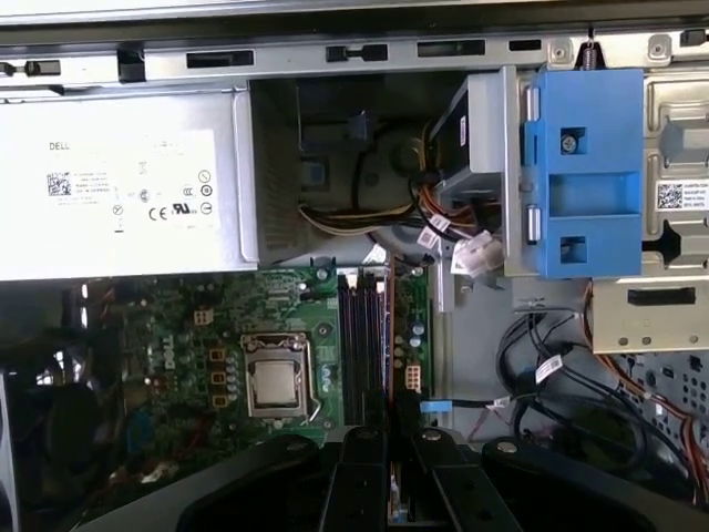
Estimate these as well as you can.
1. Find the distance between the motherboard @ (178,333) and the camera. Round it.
34 centimeters.
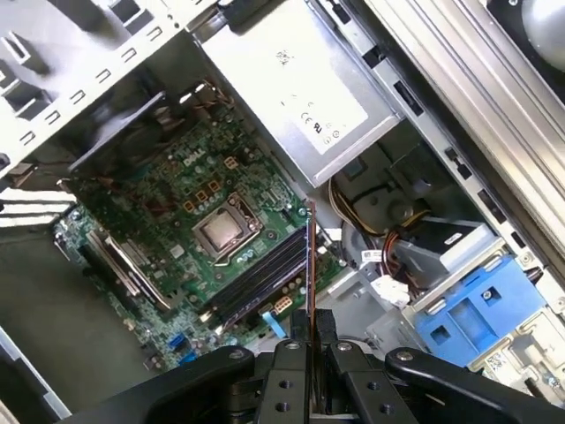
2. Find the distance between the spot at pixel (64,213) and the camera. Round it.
39 centimeters.
